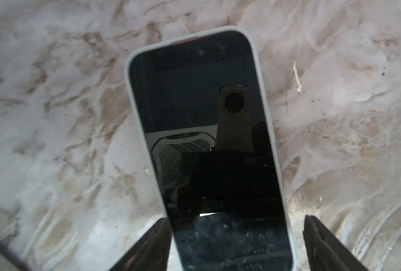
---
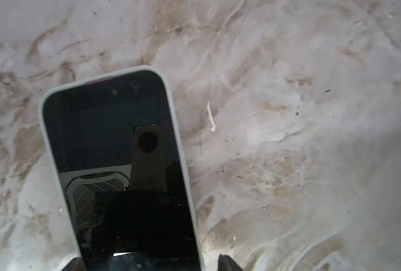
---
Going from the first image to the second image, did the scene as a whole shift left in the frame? yes
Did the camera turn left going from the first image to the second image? no
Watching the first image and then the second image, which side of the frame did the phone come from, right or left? right
